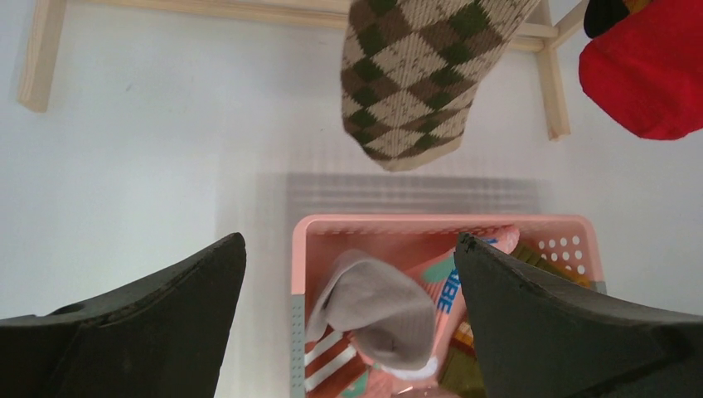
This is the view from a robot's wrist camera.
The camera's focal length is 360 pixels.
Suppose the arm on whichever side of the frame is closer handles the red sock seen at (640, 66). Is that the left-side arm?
No

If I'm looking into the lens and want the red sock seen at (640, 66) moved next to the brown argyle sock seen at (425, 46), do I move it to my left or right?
Right

